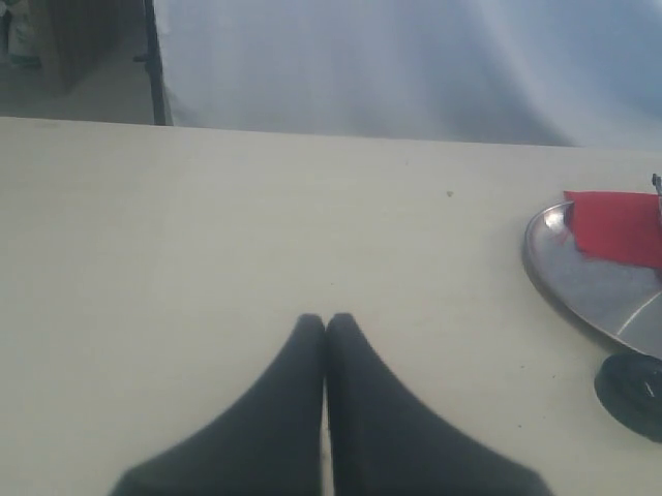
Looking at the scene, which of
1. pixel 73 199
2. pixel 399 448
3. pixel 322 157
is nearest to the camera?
pixel 399 448

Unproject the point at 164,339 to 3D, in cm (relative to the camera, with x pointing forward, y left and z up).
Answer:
(36.0, 11.6, -8.0)

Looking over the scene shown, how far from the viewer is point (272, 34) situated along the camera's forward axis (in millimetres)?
897

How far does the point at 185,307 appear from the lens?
1.278 ft

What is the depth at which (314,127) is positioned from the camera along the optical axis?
996 mm

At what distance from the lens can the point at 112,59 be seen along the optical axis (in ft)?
7.19

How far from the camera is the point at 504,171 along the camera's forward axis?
663mm

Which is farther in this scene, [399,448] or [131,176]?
[131,176]

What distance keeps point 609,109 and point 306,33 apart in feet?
2.32

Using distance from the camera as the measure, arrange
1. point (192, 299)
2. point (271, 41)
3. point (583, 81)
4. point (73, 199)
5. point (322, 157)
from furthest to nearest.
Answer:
point (583, 81) > point (271, 41) > point (322, 157) > point (73, 199) > point (192, 299)

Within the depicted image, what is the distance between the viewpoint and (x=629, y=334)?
0.41 metres

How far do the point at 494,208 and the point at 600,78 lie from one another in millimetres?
718

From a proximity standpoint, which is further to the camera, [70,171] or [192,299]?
[70,171]

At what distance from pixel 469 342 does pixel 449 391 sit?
0.05 metres

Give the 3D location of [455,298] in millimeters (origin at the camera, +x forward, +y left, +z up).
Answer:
(431, -107, -62)

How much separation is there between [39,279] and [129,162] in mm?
211

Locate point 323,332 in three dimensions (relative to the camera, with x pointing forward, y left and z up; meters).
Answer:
(0.107, 0.001, -0.023)

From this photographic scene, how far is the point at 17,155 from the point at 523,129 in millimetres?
956

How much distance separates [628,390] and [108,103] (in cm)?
183.7

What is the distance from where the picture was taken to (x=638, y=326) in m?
0.42

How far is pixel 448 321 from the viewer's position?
1.326 feet

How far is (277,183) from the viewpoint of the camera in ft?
1.87

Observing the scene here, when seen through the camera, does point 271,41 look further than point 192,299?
Yes
